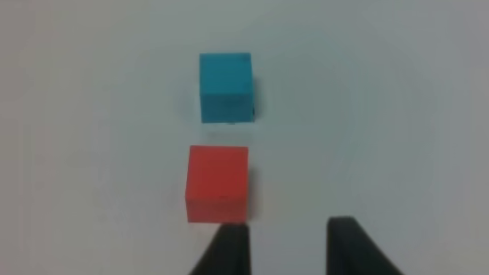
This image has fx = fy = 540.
fingers to the blue block forward along the approach axis: 28.6 centimeters
the blue block lateral position vs fingertips: Left: 2.3 centimeters
